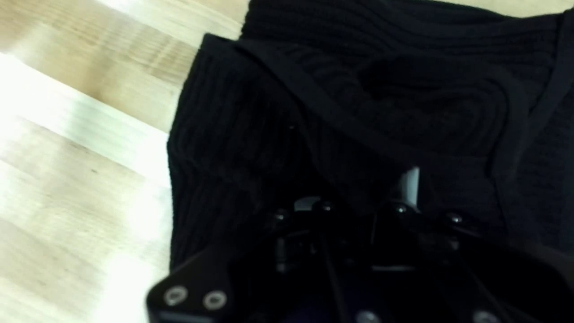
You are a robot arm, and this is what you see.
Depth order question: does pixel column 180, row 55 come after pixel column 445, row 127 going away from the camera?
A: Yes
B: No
A
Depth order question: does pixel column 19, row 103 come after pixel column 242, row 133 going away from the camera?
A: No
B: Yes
B
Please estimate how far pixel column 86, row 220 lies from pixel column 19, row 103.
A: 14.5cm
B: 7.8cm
B
